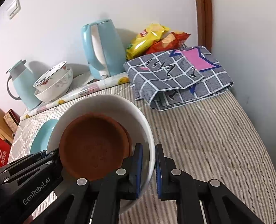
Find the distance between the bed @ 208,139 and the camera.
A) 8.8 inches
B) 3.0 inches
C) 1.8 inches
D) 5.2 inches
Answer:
A
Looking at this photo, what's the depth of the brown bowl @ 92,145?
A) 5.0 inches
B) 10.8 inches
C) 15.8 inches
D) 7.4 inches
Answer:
A
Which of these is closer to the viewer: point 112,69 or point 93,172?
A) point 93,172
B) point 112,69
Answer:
A
